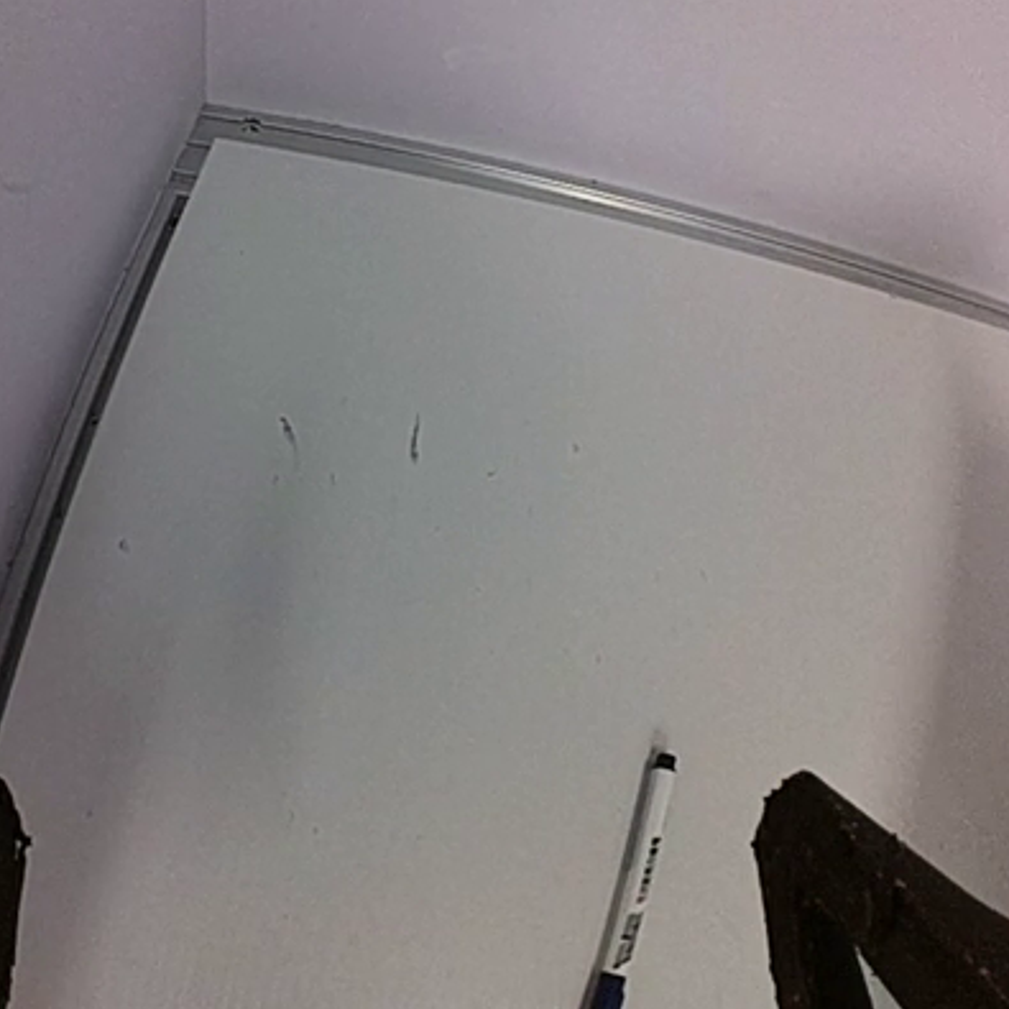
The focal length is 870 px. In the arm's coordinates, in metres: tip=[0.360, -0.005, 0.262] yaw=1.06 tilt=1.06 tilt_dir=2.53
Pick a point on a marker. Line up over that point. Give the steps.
Marker: at (642, 857)
Going straight down, the gripper lands at: (293, 893)
Error right in the picture ≈ 0.148 m
Error up in the picture ≈ 0.012 m
Picture right, in the arm's axes = (cos(yaw), sin(yaw)) = (cos(1.06), sin(1.06)) = (0.489, 0.872)
Picture up, in the arm's axes = (-sin(yaw), cos(yaw)) = (-0.872, 0.489)
Move = error right × picture right + error up × picture up = 0.148 × (0.489, 0.872) + 0.012 × (-0.872, 0.489) = (0.062, 0.135) m
New position = tip + move = (0.360, -0.005) + (0.062, 0.135) = (0.422, 0.130) m
Distance to move = √(0.062² + 0.135²) = 0.149 m
Lined up before the move (within 0.02 m)? 0.149 ≥ 0.02, so no
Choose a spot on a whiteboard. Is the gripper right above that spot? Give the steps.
Whiteboard: at (484, 494)
Going straight down, the gripper lands at: (293, 893)
Error right in the picture ≈ 0.084 m
Error up in the picture ≈ 0.187 m
Picture right, in the arm's axes = (cos(yaw), sin(yaw)) = (cos(1.06), sin(1.06)) = (0.489, 0.872)
Picture up, in the arm's axes = (-sin(yaw), cos(yaw)) = (-0.872, 0.489)
Move = error right × picture right + error up × picture up = 0.084 × (0.489, 0.872) + 0.187 × (-0.872, 0.489) = (-0.122, 0.165) m
New position = tip + move = (0.360, -0.005) + (-0.122, 0.165) = (0.238, 0.160) m
Distance to move = √((-0.122)² + 0.165²) = 0.205 m
Lined up (within 0.02 m)? 0.205 ≥ 0.02, so no
